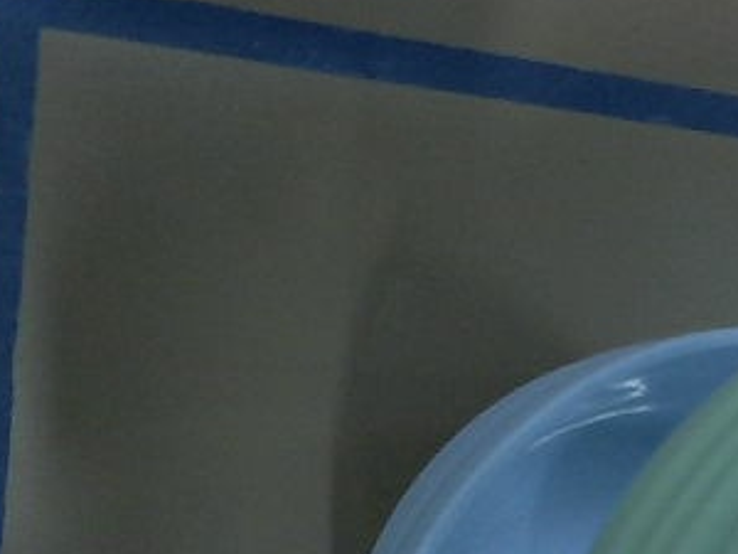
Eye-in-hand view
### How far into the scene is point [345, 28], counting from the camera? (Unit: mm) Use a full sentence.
In this image, the depth of point [345, 28] is roughly 247 millimeters.

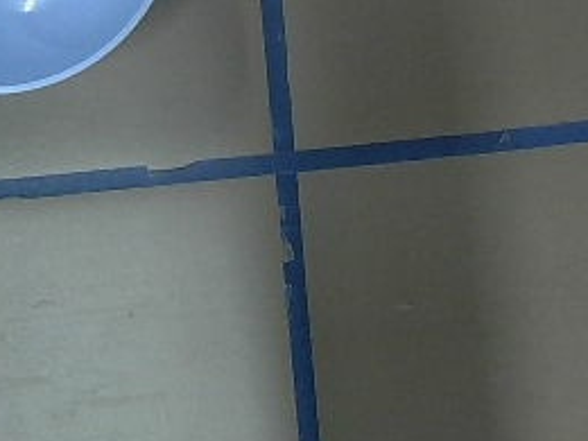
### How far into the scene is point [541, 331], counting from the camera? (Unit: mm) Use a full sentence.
In this image, the depth of point [541, 331] is roughly 506 millimeters.

